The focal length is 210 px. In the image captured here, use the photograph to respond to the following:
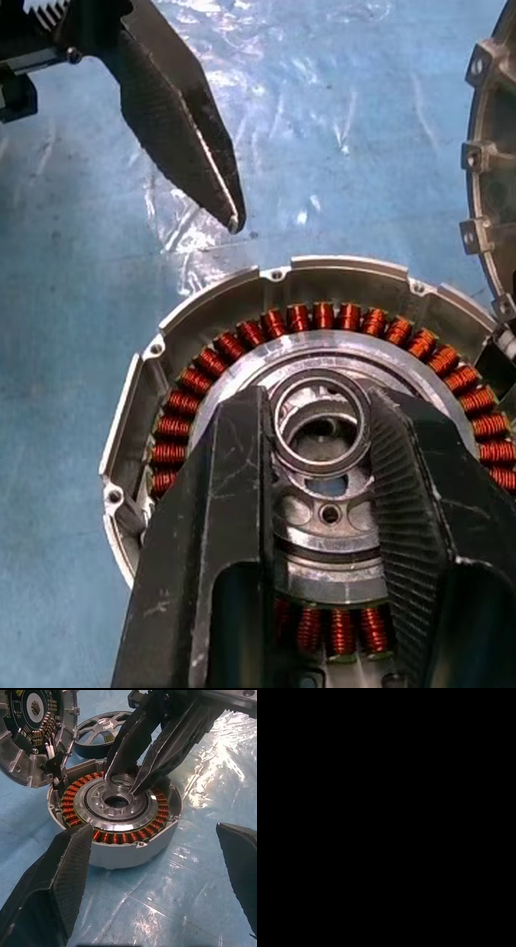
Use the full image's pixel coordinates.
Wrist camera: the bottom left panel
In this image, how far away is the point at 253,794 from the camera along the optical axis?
0.703 feet

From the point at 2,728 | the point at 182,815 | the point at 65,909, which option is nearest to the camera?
the point at 65,909

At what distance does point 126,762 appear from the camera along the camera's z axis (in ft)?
0.494

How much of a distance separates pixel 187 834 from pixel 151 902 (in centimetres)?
6.5

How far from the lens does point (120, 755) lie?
14.2 cm

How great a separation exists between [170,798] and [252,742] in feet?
0.739

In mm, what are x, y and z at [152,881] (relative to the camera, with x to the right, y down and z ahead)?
(16, 43, 141)

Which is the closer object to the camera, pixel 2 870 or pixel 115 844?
pixel 115 844

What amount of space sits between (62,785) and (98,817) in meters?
0.040

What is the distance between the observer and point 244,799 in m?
0.207

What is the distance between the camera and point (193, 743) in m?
0.135

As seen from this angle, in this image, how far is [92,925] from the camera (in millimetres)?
121

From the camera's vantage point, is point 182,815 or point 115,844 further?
point 182,815

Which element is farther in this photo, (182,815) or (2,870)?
(182,815)

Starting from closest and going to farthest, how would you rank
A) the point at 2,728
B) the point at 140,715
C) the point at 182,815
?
the point at 2,728 < the point at 140,715 < the point at 182,815

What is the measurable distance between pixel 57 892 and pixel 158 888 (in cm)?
8.9

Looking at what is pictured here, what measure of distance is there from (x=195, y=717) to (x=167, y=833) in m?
0.074

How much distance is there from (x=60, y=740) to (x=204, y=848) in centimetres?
13.1

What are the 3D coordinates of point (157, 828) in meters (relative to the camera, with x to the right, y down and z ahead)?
(0.018, 0.006, 0.132)

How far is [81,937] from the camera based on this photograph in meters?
0.116

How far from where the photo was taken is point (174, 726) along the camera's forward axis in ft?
0.424

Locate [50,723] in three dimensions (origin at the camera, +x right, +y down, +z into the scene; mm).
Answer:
(-49, -60, 132)

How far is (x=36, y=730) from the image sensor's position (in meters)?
0.122
